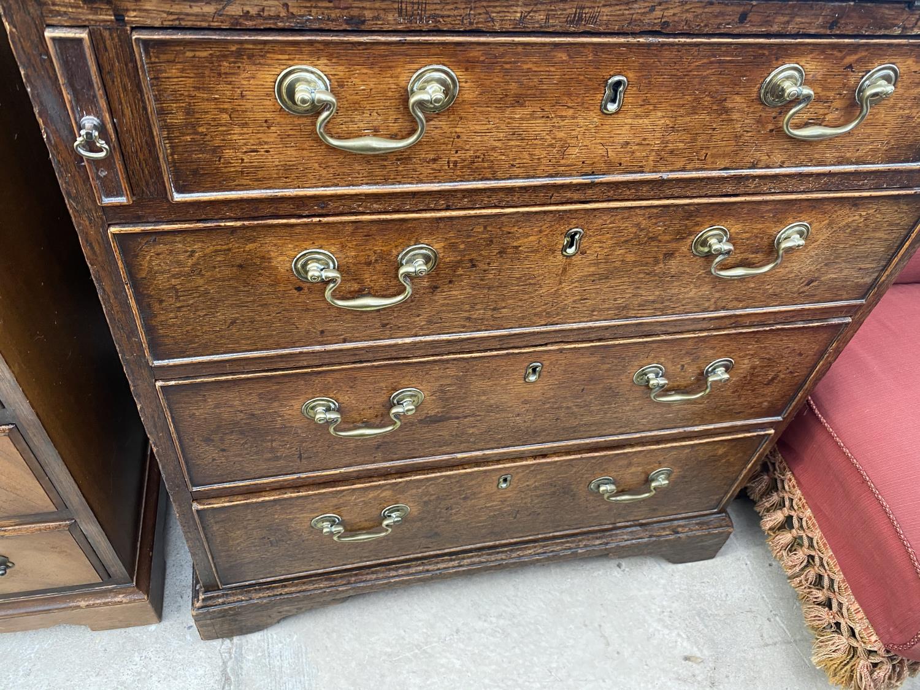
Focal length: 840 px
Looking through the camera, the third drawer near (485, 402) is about 975mm away.
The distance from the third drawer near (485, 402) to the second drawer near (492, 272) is 192mm.
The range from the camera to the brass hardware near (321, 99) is 680mm.
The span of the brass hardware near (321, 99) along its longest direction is 142mm.
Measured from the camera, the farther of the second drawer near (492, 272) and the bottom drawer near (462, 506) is the bottom drawer.
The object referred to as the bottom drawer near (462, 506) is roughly 750mm long.
